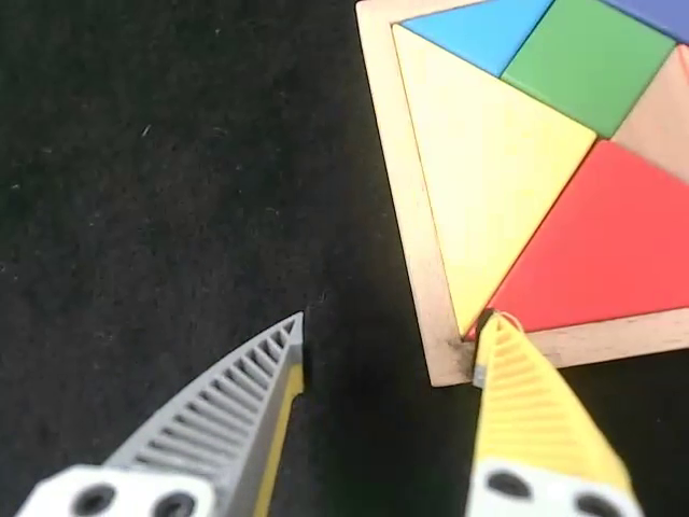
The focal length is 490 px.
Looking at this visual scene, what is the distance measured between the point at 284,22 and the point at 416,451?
142 millimetres

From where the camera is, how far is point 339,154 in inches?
6.06

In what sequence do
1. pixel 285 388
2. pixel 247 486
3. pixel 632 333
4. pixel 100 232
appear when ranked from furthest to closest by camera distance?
pixel 100 232 → pixel 632 333 → pixel 285 388 → pixel 247 486

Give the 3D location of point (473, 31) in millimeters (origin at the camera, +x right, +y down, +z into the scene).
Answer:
(44, -70, 156)

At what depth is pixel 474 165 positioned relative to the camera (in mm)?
146

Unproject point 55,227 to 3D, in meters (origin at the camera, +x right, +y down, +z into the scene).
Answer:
(-0.090, -0.008, 0.160)

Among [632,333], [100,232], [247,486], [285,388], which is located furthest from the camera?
[100,232]

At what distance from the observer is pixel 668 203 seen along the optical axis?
5.39 inches

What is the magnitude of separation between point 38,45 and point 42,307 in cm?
9.5

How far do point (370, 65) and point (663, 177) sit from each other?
9.2 cm

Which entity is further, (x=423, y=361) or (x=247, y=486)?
(x=423, y=361)

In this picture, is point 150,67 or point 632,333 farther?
point 150,67

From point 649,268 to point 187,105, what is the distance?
14.9 centimetres

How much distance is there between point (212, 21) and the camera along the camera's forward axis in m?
0.170

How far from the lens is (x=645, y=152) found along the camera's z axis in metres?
0.142

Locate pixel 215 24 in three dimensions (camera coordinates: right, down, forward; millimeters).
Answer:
(-40, -78, 169)

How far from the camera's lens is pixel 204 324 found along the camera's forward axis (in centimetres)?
14.4

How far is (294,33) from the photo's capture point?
16.6 centimetres

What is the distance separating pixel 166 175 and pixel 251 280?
1.87 inches

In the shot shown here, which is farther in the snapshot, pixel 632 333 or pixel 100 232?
pixel 100 232

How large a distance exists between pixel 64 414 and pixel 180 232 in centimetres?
6.3

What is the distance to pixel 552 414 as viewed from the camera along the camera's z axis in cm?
9.2

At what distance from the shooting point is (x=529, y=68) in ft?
0.495
